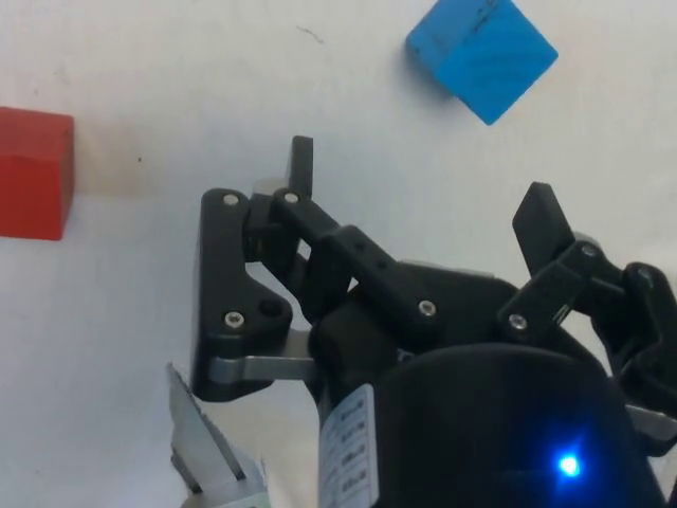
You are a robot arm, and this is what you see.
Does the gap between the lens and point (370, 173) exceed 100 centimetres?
No.
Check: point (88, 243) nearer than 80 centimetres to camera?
Yes.
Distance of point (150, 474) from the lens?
53.7 centimetres.
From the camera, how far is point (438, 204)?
43.0 centimetres.
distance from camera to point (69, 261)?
40.4 centimetres.
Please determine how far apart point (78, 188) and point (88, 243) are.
3.9 centimetres.
